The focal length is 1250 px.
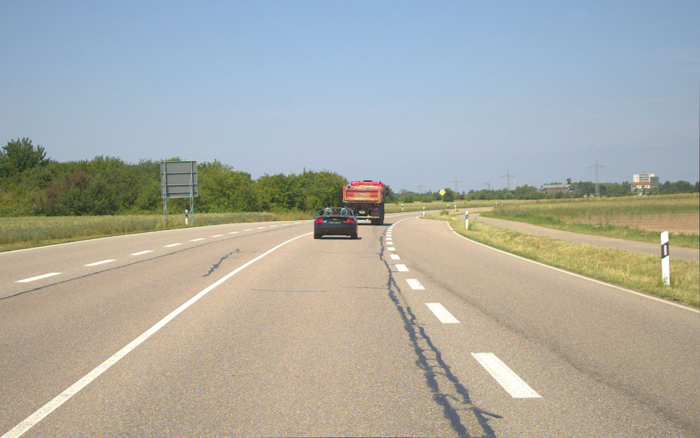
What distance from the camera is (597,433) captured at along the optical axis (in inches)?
327

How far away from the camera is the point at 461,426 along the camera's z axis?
864cm

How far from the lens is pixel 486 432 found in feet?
27.5

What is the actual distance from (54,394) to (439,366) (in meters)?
3.73

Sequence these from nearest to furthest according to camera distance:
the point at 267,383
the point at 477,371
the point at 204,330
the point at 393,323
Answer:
the point at 267,383 → the point at 477,371 → the point at 204,330 → the point at 393,323

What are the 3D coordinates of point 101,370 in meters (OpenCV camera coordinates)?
(-2.20, 1.38, 11.15)

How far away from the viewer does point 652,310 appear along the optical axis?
1811 centimetres

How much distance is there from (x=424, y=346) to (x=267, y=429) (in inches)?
209

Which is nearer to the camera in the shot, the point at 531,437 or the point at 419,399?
the point at 531,437

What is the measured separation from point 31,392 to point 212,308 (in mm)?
7750

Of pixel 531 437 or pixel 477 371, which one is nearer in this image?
pixel 531 437

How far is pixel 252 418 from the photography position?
347 inches

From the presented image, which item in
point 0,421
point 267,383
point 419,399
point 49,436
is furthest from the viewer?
point 267,383

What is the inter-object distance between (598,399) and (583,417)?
3.18 ft

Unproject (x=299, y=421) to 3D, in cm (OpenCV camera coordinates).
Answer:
(-33, 143, 870)

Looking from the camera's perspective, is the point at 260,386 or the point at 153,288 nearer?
the point at 260,386

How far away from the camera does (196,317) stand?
16.2 meters

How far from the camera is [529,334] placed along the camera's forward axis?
14560 mm

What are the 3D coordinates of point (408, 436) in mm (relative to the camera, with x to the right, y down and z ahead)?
(401, 1440, 8178)

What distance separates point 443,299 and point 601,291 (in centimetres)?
353

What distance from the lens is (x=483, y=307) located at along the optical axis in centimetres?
1822

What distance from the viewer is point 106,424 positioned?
8.50m

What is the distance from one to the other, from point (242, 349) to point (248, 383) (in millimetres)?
2445
